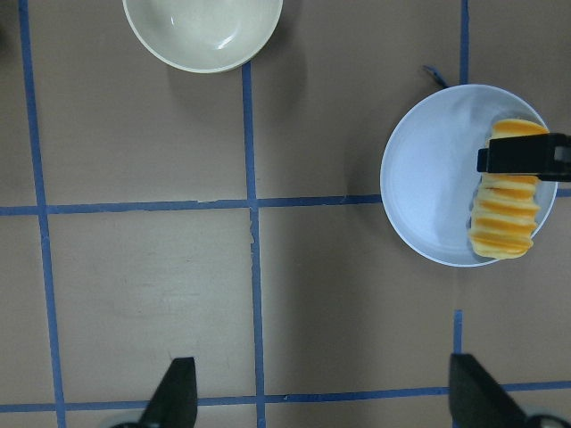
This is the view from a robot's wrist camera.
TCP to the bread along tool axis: 28.0 cm
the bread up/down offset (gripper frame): up: 1.6 cm
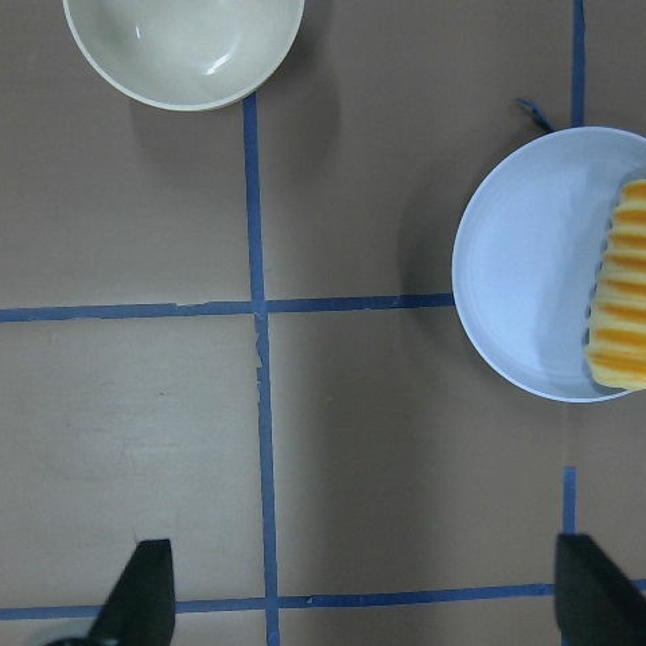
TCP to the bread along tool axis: 28.2 cm
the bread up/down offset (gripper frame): up: 3.3 cm
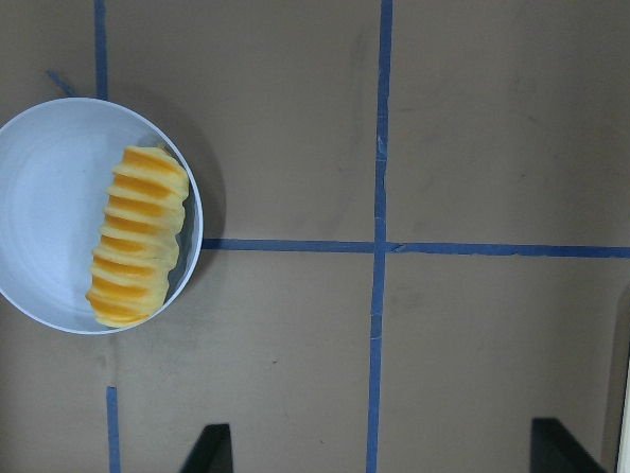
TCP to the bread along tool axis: 23.9 cm
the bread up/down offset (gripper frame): up: 3.5 cm
